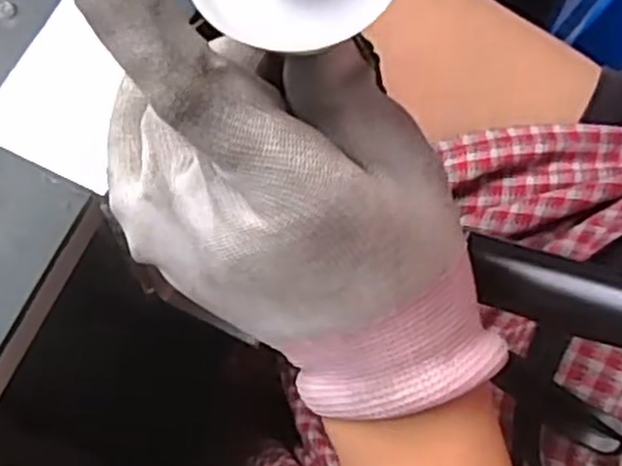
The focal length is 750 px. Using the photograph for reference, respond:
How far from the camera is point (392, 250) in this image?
0.20 m

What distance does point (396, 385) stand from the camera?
0.722 ft

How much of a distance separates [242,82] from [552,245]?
0.24m

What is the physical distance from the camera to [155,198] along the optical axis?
21.5 cm

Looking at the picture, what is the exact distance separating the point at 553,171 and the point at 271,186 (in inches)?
9.95

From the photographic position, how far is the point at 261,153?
0.599 ft

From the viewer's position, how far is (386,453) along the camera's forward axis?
0.759 feet

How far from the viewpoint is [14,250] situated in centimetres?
26.7

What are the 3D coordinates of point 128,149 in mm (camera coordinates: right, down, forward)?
(-57, -26, 226)

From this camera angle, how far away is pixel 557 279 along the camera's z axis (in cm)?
23.9

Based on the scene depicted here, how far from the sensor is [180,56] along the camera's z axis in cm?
17.3

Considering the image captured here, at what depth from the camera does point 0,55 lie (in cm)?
29.1

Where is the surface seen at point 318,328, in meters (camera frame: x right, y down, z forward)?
(0.001, 0.027, 0.211)

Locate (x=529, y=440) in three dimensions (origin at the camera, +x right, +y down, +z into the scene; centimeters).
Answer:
(8.4, 8.3, 32.0)

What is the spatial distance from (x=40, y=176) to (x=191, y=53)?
0.421ft
